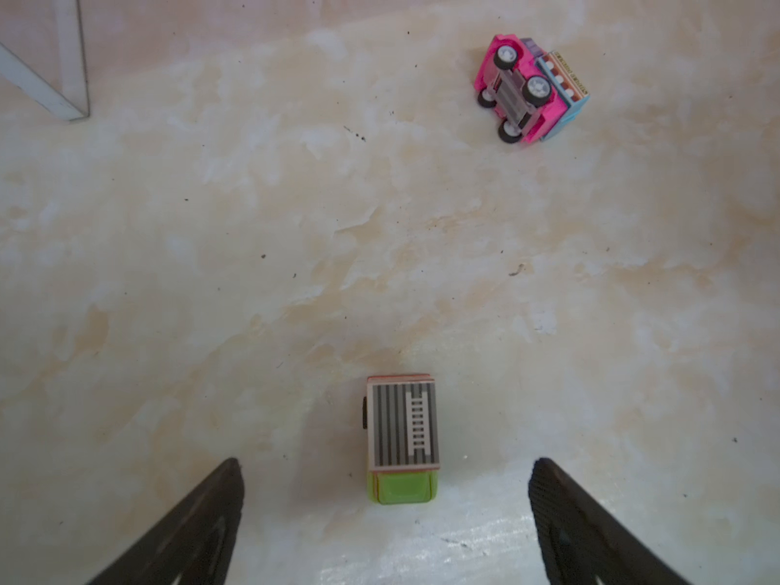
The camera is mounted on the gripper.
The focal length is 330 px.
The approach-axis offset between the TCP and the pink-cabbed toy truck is 11.6 cm.
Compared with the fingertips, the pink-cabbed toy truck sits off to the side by 6.5 cm to the right.
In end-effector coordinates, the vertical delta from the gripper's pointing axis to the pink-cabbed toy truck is 9.8 cm up.
